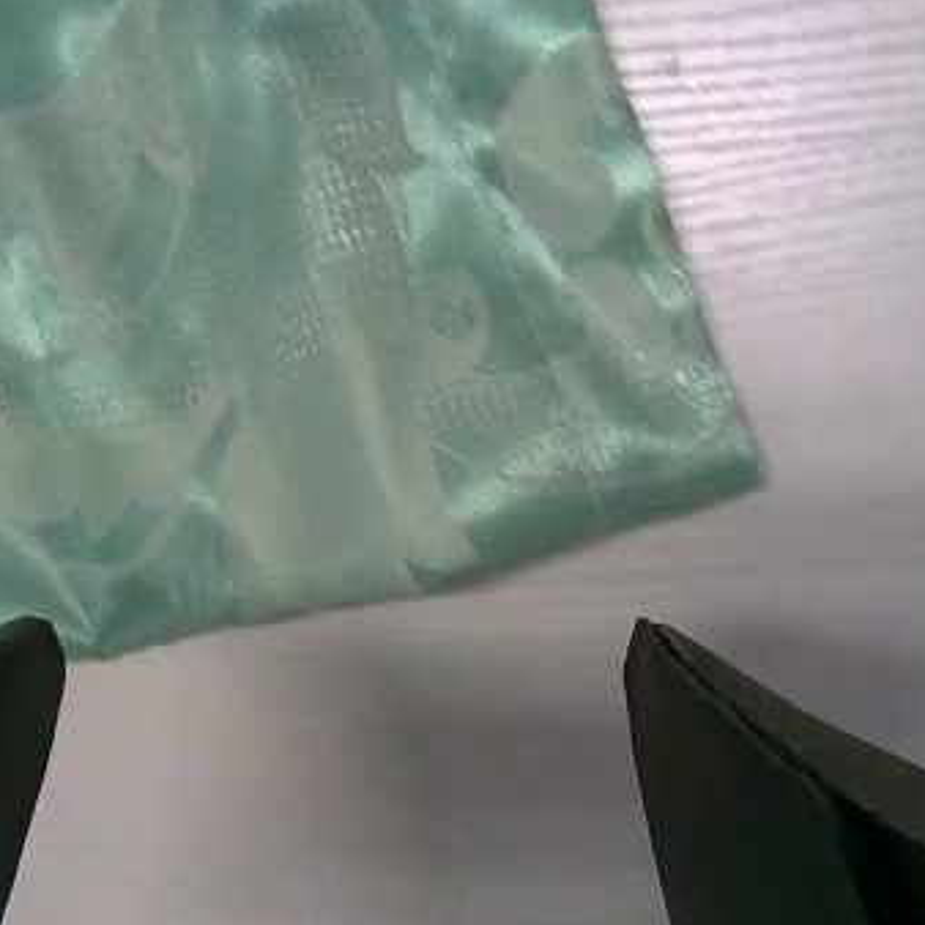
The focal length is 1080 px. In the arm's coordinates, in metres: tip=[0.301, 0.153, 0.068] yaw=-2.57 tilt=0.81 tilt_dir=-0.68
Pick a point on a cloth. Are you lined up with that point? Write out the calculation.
Cloth: at (140, 253)
Spot straight below the gripper: (440, 587)
Error right in the picture ≈ -0.060 m
Error up in the picture ≈ 0.061 m
Picture right, in the arm's axes = (cos(yaw), sin(yaw)) = (cos(-2.57), sin(-2.57)) = (-0.841, -0.541)
Picture up, in the arm's axes = (-sin(yaw), cos(yaw)) = (0.541, -0.841)
Move = error right · picture right + error up · picture up = -0.060 · (-0.841, -0.541) + 0.061 · (0.541, -0.841) = (0.083, -0.019) m
Goal = tip + move = (0.301, 0.153) + (0.083, -0.019) = (0.384, 0.134) m
Length of the move = √(0.083² + (-0.019)²) = 0.085 m
Lined up (within 0.02 m)? 0.085 ≥ 0.02, so no
